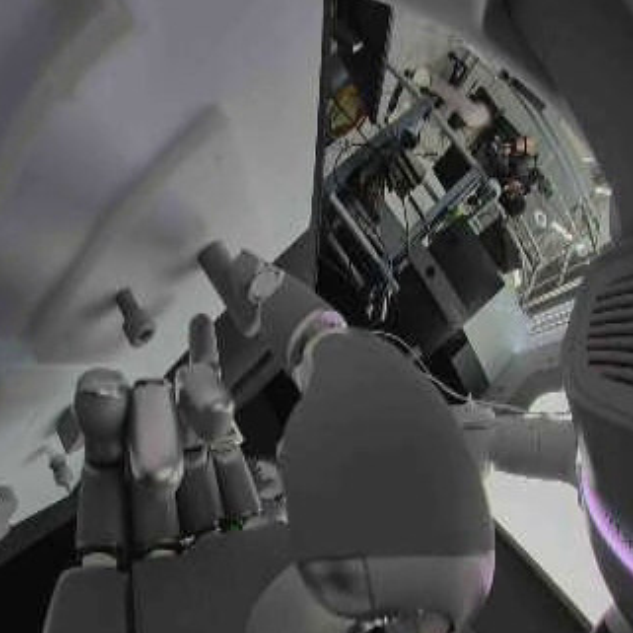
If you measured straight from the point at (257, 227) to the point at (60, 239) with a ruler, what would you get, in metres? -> 0.122
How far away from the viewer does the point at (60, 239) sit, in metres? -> 0.058
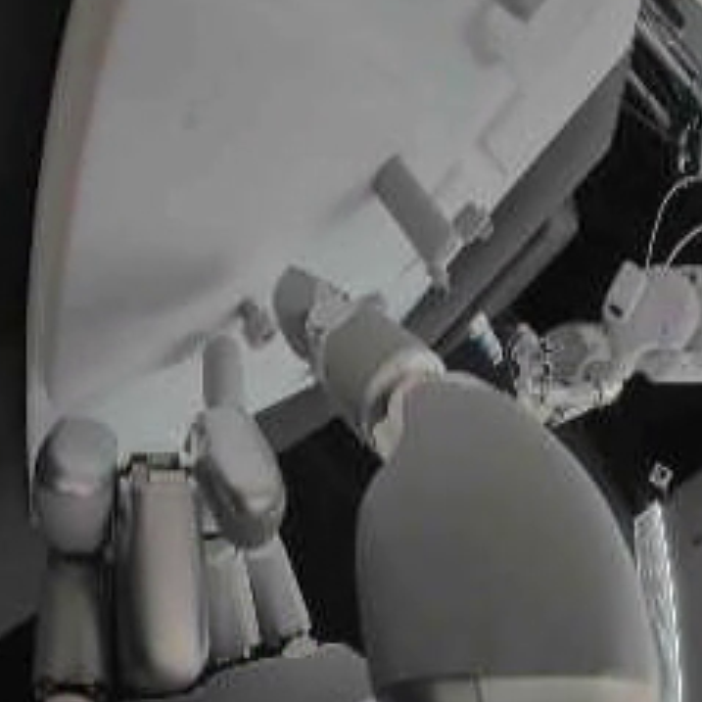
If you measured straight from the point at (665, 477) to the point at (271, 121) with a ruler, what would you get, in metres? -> 3.828
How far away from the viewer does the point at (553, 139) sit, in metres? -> 0.339
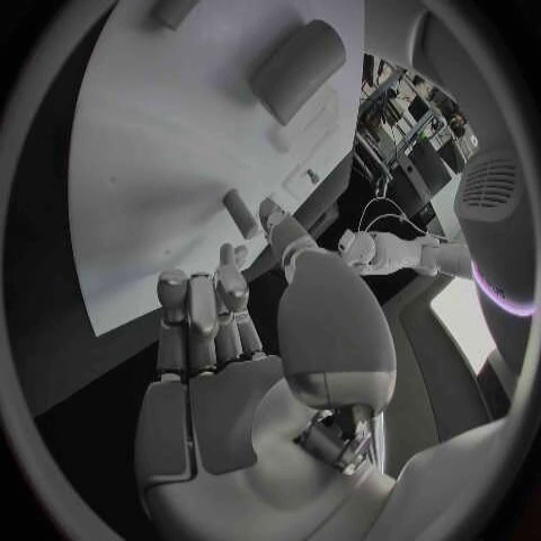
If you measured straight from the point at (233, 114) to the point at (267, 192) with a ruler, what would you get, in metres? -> 0.119
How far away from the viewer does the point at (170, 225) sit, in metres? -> 0.113
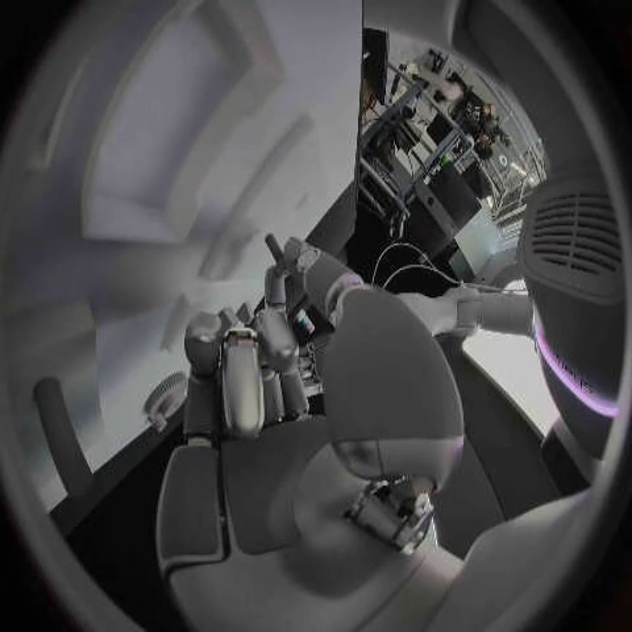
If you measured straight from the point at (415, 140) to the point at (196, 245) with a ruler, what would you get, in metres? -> 1.370
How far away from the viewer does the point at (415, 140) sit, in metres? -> 0.822
